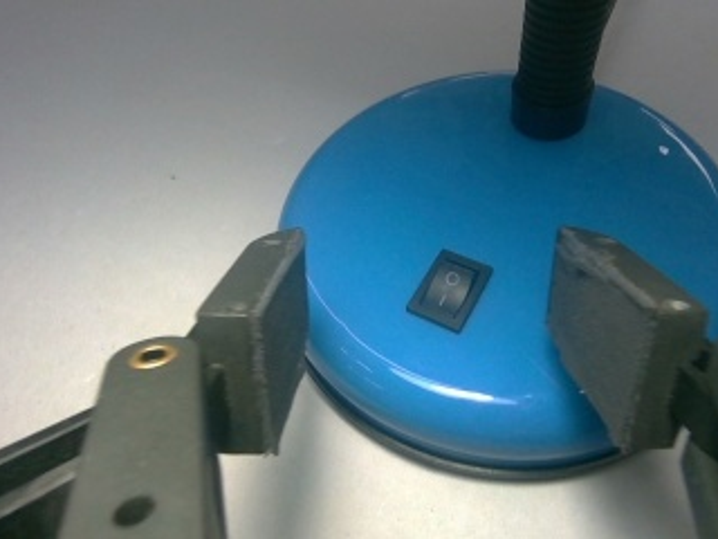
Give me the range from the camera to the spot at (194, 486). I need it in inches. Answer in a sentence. The spot at (194, 486) lies at roughly 2.0 inches from the camera.
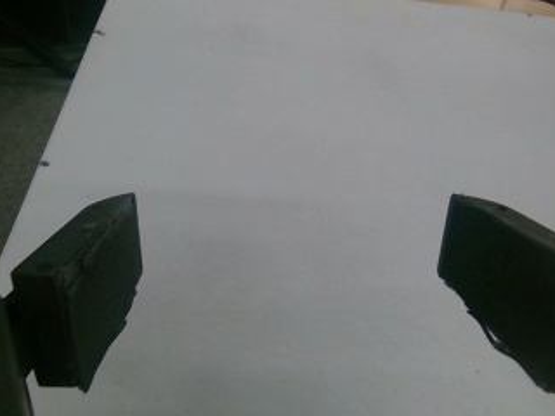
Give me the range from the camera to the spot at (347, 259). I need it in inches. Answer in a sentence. The spot at (347, 259) lies at roughly 6.6 inches from the camera.
